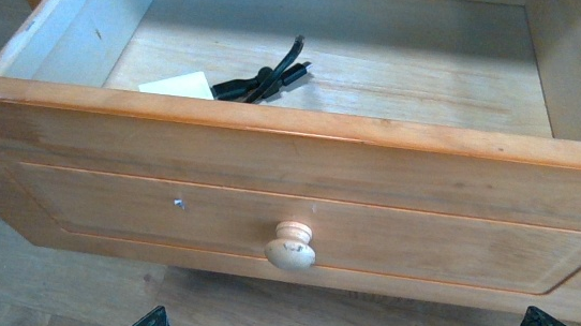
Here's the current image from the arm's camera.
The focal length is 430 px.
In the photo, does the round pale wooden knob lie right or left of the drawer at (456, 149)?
left

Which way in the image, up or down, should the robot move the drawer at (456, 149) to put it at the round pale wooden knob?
down

